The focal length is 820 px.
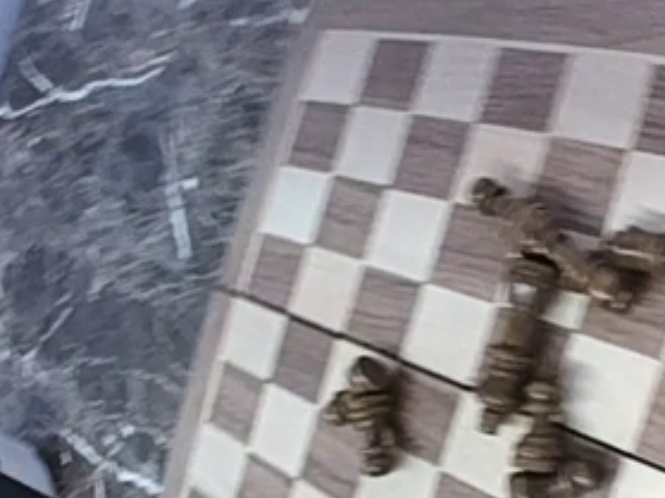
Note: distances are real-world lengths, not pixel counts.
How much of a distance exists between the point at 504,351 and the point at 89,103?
1.301ft

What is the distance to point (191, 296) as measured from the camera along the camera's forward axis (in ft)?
1.37

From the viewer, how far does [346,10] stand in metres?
0.35

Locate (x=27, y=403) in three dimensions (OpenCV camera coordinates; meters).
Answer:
(-0.208, 0.102, 0.523)

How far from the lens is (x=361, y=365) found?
283 millimetres

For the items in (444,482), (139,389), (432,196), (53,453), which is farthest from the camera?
(53,453)

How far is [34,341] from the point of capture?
0.53 m

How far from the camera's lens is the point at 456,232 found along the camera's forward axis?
28.2 cm

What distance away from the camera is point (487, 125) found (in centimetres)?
28.3

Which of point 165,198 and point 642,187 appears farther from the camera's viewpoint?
point 165,198

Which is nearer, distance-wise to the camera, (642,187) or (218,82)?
(642,187)

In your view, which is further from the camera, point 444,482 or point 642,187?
point 444,482

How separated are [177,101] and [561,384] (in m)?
0.30

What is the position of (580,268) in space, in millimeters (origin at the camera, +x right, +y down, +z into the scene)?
(73, 5, 233)

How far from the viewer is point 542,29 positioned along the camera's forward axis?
0.903ft

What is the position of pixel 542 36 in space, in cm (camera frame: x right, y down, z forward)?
(7.3, -7.5, 27.4)

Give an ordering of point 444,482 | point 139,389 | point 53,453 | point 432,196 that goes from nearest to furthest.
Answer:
point 444,482 < point 432,196 < point 139,389 < point 53,453

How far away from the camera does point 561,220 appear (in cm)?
25.4

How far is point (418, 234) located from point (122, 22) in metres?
0.34

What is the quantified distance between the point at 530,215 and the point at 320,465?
0.13 m

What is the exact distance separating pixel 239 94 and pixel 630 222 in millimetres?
245

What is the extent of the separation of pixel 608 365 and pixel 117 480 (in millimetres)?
301

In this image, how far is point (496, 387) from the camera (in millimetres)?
241
